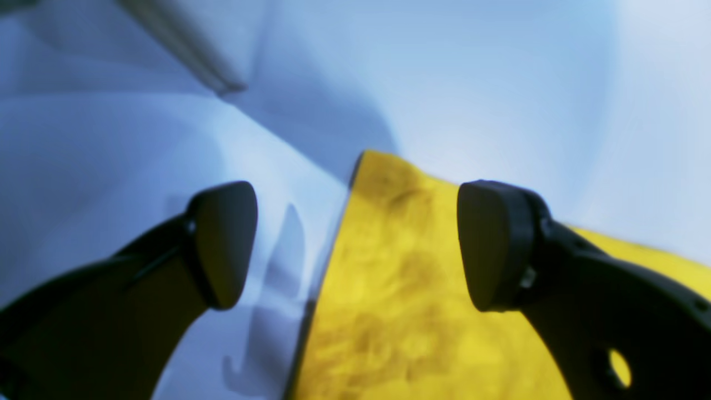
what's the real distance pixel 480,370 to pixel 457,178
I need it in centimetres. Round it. 10 centimetres
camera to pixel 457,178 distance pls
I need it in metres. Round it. 0.16 metres
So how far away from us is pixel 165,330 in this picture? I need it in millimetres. 66 millimetres
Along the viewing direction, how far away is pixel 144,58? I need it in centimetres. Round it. 17 centimetres
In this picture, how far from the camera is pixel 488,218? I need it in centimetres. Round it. 8 centimetres
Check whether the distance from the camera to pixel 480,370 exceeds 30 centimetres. No
